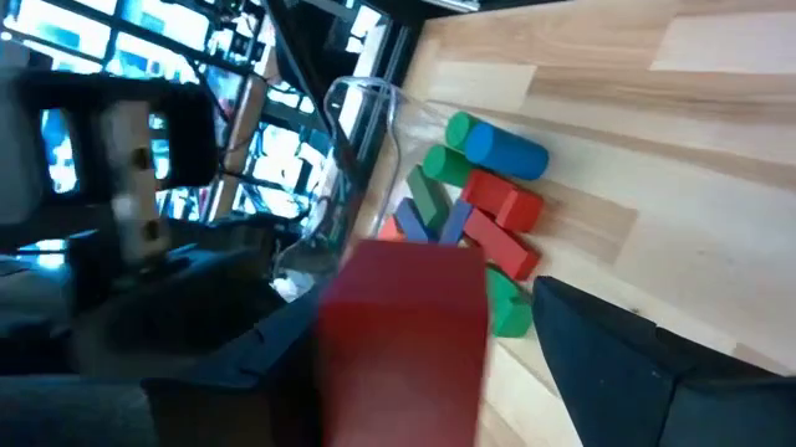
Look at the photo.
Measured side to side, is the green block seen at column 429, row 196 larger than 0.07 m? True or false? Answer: False
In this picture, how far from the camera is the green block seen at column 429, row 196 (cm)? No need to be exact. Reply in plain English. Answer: The camera is separated from the green block seen at column 429, row 196 by 40 cm.
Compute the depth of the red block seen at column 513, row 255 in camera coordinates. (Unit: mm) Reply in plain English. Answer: In this image, the depth of the red block seen at column 513, row 255 is roughly 307 mm.
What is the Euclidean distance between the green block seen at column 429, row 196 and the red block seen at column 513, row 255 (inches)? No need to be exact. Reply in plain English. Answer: The green block seen at column 429, row 196 and the red block seen at column 513, row 255 sit about 5 in from each other.
